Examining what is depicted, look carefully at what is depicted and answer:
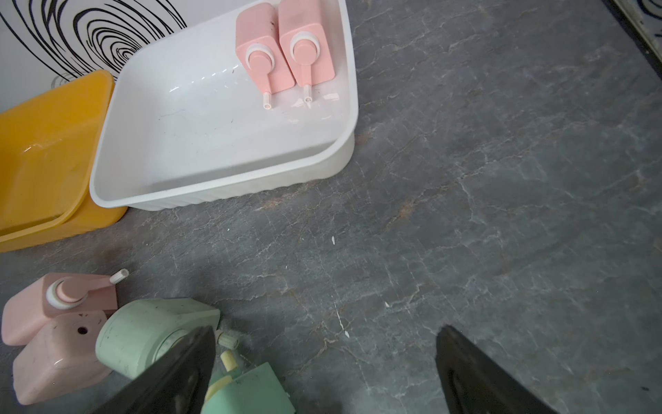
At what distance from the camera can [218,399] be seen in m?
0.172

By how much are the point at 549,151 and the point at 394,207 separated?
0.156m

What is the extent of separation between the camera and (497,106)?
10.01 inches

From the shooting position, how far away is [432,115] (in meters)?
0.272

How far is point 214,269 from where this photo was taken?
0.295m

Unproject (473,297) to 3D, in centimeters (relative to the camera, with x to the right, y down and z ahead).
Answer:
(13.7, 7.8, 21.1)

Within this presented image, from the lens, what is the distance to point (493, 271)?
0.213 metres

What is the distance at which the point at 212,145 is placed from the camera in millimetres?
353

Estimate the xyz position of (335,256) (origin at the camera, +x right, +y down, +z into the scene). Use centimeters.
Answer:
(1.3, 5.2, 25.7)

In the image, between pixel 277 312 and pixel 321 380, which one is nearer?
pixel 321 380

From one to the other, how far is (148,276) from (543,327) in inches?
17.52

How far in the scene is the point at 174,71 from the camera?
1.252ft

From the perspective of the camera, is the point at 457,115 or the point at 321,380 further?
the point at 457,115

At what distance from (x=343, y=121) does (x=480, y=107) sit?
0.156m

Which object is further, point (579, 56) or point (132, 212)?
point (132, 212)

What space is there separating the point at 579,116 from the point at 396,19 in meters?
0.243

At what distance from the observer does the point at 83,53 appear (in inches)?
18.47
